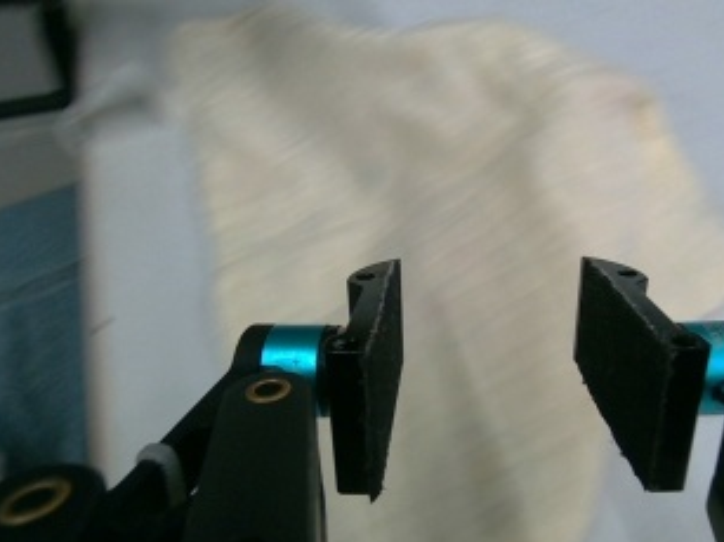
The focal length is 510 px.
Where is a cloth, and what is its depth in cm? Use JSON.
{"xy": [446, 147], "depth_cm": 25.1}
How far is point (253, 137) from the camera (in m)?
0.256
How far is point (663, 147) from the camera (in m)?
0.252
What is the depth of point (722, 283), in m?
0.205
